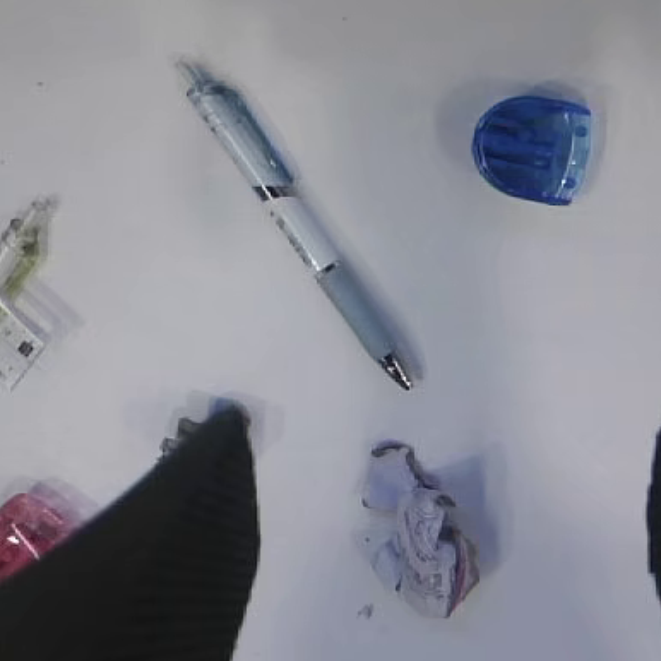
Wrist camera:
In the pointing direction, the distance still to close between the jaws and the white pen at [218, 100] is 211 millimeters.
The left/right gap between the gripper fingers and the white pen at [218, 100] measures 81 millimeters left.
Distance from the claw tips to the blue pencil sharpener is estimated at 188 millimeters.
